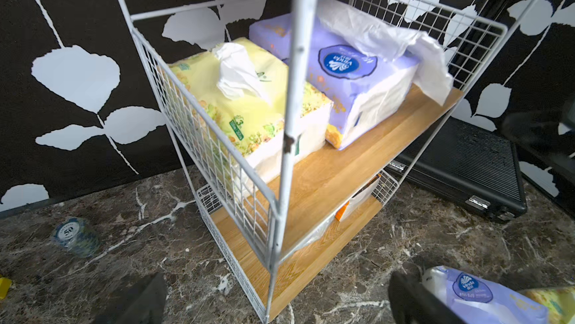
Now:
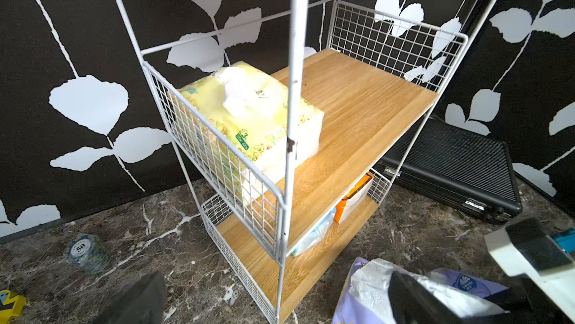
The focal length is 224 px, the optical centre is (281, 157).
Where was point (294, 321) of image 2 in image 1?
[290, 314]
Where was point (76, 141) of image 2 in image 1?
[63, 118]
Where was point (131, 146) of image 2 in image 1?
[123, 126]
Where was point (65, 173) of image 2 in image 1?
[52, 152]
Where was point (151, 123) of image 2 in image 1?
[144, 102]
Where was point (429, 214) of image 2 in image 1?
[430, 210]
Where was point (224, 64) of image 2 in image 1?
[224, 40]
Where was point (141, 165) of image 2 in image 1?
[134, 147]
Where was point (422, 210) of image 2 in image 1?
[424, 206]
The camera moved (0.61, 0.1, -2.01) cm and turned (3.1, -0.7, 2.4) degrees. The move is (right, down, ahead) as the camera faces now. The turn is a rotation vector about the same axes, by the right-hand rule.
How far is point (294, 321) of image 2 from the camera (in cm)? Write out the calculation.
In image 1: (290, 314)
Lens distortion: small, but non-square pixels can throw off triangulation
Estimated depth ~ 34.3 cm
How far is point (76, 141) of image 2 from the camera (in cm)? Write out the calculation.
In image 1: (63, 118)
Lens distortion: small
Without the rotation = (63, 118) rotated by (-3.1, 0.7, -2.4) degrees = (69, 140)
Shift in x = 69 - 76 = -7 px, too small to triangulate
Estimated depth ~ 38.0 cm
